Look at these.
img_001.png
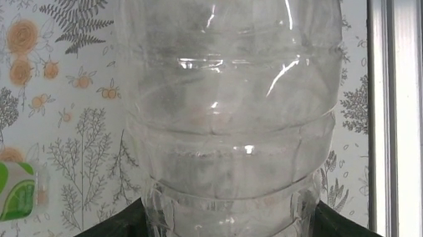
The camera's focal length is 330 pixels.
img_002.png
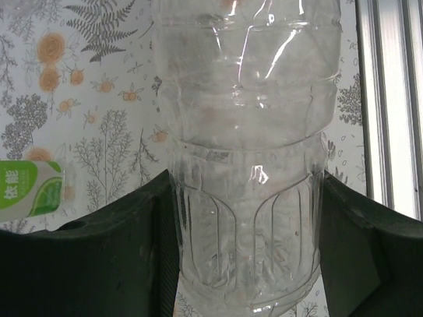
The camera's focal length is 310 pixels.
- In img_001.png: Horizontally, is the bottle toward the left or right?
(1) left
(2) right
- 1
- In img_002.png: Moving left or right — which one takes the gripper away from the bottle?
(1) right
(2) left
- 1
